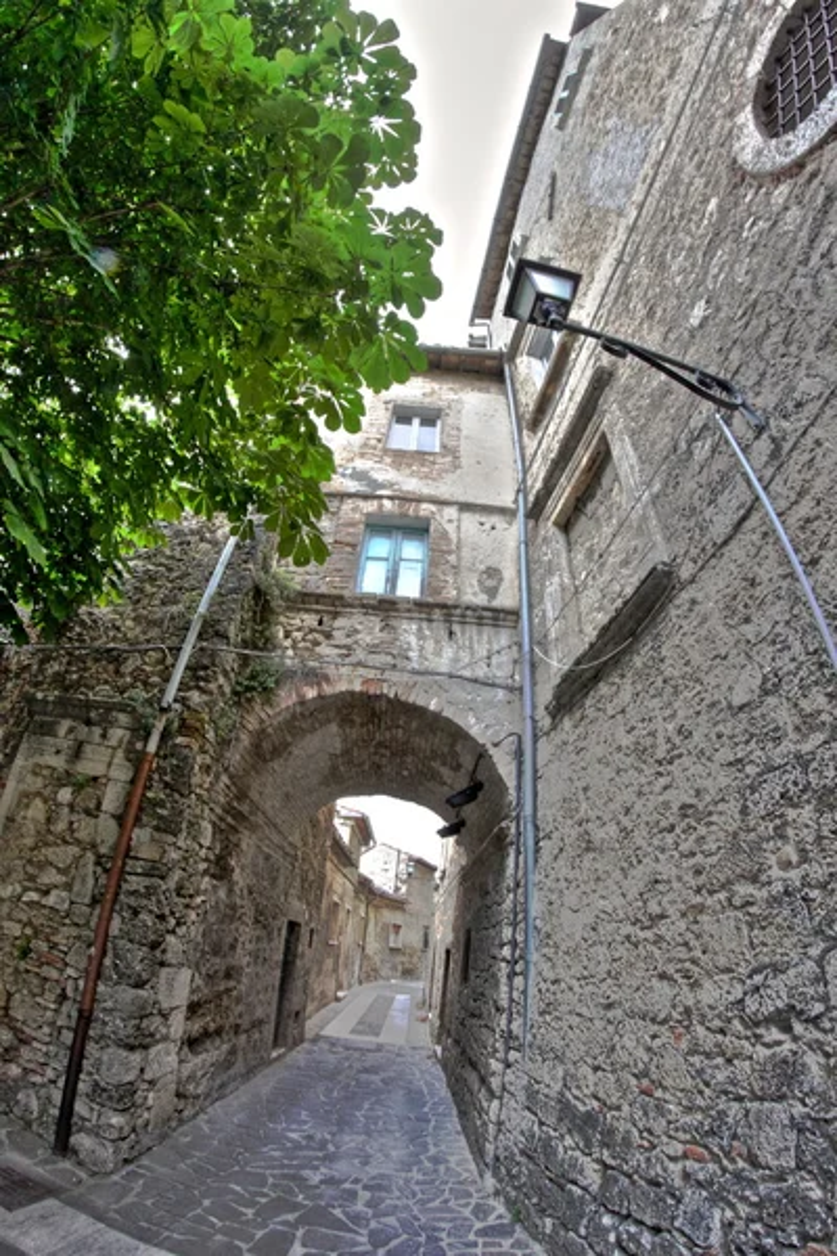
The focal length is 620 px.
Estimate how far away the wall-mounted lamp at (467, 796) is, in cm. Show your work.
Endpoints: (447, 805), (483, 782)
Physical size ≈ 42.7 cm
Apparent size = √((483 - 447)² + (805 - 782)²) = 43 px
Distance = focal length · physical size / apparent size = 620 · 42.7 / 43 = 615.7 cm
